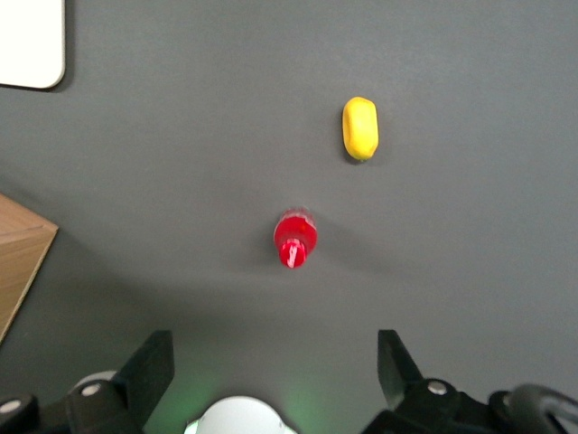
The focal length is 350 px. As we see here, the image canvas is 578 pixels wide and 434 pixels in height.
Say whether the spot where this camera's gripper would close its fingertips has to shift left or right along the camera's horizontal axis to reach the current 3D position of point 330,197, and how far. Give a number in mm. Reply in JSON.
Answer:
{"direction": "right", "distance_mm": 64}

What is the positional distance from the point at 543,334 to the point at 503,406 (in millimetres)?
586

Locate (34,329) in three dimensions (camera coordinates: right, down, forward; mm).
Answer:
(-422, 183, 562)

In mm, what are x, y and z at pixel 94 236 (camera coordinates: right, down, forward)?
(-308, 30, 534)

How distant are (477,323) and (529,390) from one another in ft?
1.585

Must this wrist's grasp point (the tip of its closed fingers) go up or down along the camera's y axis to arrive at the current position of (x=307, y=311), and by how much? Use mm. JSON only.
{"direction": "down", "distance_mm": 95}

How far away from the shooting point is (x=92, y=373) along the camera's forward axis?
22.56 inches

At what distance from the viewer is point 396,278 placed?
53.6 cm

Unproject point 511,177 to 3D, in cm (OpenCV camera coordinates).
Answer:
(32.1, -5.8, 50.8)

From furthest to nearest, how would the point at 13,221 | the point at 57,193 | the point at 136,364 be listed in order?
the point at 57,193 → the point at 13,221 → the point at 136,364

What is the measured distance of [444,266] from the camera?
53.2 centimetres

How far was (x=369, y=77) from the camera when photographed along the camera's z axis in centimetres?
48.8

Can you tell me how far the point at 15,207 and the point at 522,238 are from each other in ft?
2.503

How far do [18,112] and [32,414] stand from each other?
56.6cm

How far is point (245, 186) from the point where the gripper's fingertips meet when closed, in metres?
0.380

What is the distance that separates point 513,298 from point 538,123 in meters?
0.266

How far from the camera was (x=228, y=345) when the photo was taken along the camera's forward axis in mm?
560

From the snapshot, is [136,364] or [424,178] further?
[424,178]

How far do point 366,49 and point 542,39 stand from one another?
0.243 metres

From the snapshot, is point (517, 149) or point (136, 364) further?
point (517, 149)

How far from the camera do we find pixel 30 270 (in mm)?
518

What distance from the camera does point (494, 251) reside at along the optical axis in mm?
527

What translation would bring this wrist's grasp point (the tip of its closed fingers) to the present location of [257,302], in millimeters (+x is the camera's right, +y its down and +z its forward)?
(-46, 80, 392)

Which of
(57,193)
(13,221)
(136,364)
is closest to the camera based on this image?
(136,364)

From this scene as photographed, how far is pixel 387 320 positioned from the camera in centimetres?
54.8

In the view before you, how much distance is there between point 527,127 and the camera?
496 mm

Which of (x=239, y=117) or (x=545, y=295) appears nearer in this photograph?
(x=239, y=117)
